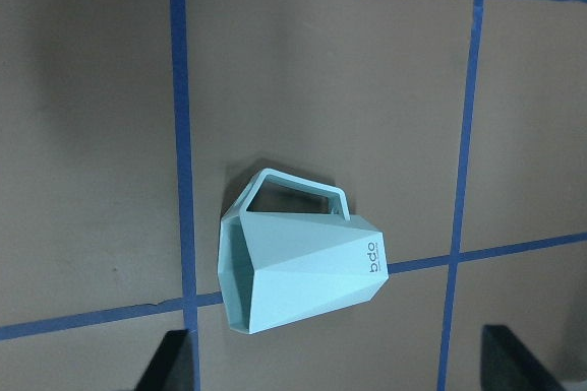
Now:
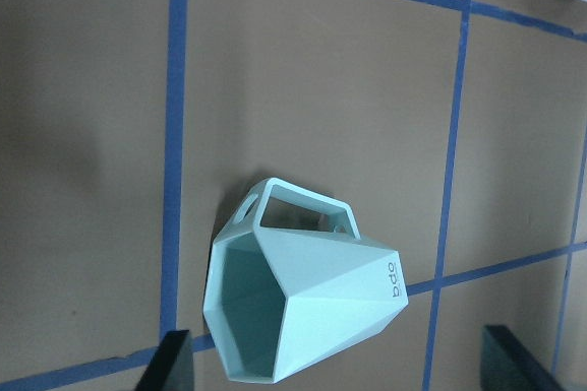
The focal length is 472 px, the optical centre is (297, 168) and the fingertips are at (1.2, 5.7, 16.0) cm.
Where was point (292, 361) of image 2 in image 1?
[266, 319]
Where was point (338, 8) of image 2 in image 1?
[330, 12]
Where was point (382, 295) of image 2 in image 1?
[357, 270]
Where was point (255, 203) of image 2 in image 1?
[247, 191]
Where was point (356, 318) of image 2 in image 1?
[328, 288]
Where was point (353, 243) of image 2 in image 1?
[337, 225]
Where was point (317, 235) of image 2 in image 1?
[304, 217]
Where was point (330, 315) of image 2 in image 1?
[298, 285]
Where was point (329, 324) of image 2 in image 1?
[298, 292]
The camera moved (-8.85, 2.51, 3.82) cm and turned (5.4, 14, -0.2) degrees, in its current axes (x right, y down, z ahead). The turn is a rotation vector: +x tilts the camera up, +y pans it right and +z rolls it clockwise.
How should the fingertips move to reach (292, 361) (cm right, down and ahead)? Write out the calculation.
Match in image 1: (266, 319)
Lens distortion: small
With the camera's turn undone = (266, 319) rotated by (-5.4, -14, 0.2) degrees = (142, 378)
Parallax in x = 142 - 292 = -150 px
Pixels from centre = 142 - 297 = -155 px
Depth = (focal length * move right - pixels from centre * move ahead) / parallax = (472 * (-8.85) - (-155) * 3.82) / (-150) = (-4177.2 - (-592.1)) / (-150) = -3585.1 / (-150) = 23.9 cm
Right of the camera = (x - centre x) * depth / focal length = (292 - 297) * 23.9 / 472 = -0.3 cm
Down from the camera = (y - centre y) * depth / focal length = (361 - 168) * 23.9 / 472 = 9.8 cm
Offset = (right, down, depth) - fingertips = (-0.3, 9.8, 23.9) - (1.2, 5.7, 16.0) = (-1.5, 4.1, 7.9) cm
Would closing now pinch that exact spot? no
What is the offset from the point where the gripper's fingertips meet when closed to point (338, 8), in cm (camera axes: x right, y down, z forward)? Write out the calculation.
Match in image 1: (330, 12)
Lens distortion: small
With the camera's turn undone = (330, 12) rotated by (-5.4, -14, 0.2) degrees = (215, 58)
Parallax in x = 215 - 338 = -123 px
Pixels from centre = 215 - 297 = -82 px
Depth = (focal length * move right - pixels from centre * move ahead) / parallax = (472 * (-8.85) - (-82) * 3.82) / (-123) = (-4177.2 - (-313.24)) / (-123) = -3863.96 / (-123) = 31.4 cm
Right of the camera = (x - centre x) * depth / focal length = (338 - 297) * 31.4 / 472 = 2.7 cm
Down from the camera = (y - centre y) * depth / focal length = (8 - 168) * 31.4 / 472 = -10.6 cm
Offset = (right, down, depth) - fingertips = (2.7, -10.6, 31.4) - (1.2, 5.7, 16.0) = (1.5, -16.3, 15.4) cm
Would closing now pinch that exact spot? no
